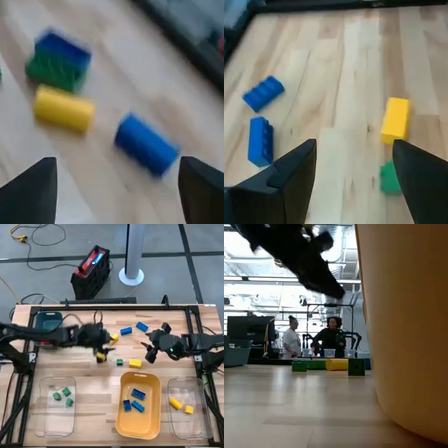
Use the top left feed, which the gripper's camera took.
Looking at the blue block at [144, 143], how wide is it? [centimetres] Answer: My estimate is 3.7 centimetres.
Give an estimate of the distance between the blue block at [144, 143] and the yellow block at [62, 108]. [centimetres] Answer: Looks like 9.1 centimetres.
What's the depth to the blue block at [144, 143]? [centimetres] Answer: Roughly 31.1 centimetres.
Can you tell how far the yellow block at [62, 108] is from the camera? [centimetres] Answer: Close to 32.9 centimetres.
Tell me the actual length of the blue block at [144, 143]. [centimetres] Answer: Estimated 6.4 centimetres.
